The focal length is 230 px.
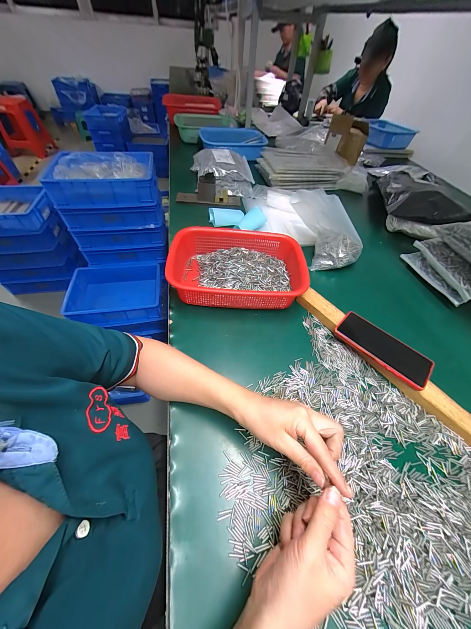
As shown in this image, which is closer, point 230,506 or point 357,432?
point 230,506

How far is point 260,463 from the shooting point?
31.7 cm

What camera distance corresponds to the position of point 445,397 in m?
0.373

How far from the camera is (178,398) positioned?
1.091 ft

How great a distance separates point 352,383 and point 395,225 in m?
0.587

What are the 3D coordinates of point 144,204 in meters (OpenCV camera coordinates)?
(-0.396, -0.475, 0.977)

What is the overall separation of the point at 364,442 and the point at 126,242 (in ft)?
3.837

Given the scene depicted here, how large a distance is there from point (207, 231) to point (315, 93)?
152.6 cm

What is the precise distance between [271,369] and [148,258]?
3.271ft

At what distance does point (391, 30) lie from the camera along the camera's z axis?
1067 mm

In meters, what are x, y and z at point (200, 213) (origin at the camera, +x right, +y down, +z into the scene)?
(-0.113, -0.328, 0.728)

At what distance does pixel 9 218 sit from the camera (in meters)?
1.045

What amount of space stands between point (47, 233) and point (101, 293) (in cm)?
39.2

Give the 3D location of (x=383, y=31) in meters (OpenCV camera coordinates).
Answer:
(0.692, -1.320, 1.053)

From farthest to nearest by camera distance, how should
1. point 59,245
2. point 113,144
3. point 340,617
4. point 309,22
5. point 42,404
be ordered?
point 113,144, point 59,245, point 309,22, point 340,617, point 42,404

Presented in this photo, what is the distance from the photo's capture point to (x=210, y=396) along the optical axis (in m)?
0.299

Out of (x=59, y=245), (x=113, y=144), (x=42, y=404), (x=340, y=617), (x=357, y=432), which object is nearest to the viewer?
(x=42, y=404)

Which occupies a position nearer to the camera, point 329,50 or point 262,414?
point 262,414

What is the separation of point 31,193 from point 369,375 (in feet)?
5.529

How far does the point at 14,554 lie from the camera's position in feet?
0.459

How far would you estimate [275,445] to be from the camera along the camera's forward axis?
9.97 inches

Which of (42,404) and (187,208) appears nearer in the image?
(42,404)

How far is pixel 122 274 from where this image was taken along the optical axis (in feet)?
3.909
